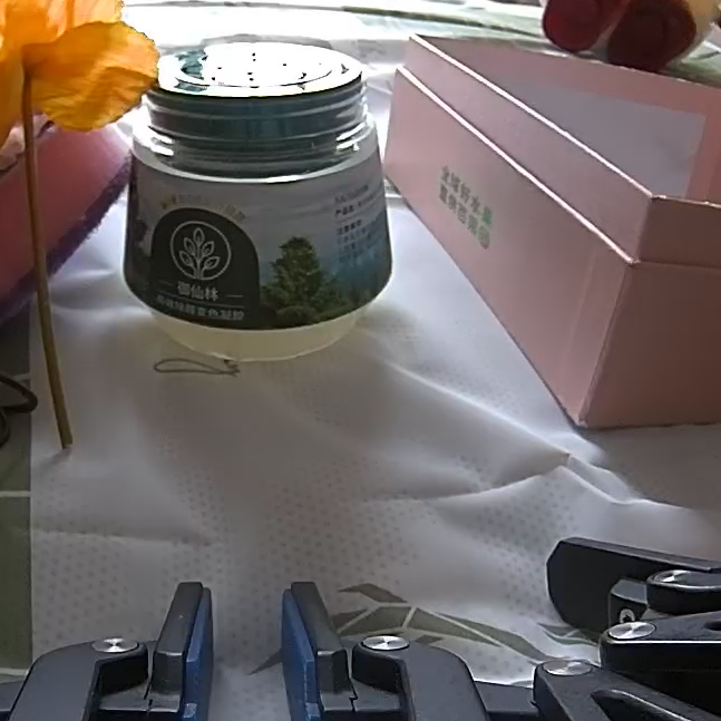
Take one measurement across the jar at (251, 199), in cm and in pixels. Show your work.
True size: about 7.4 cm
Edges: (127, 206), (384, 192)
Size in pixels = sqrt((384 - 127)^2 + (206 - 192)^2) = 257 px
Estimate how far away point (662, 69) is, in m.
0.768
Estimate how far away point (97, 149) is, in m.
0.231
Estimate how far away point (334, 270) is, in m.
0.229
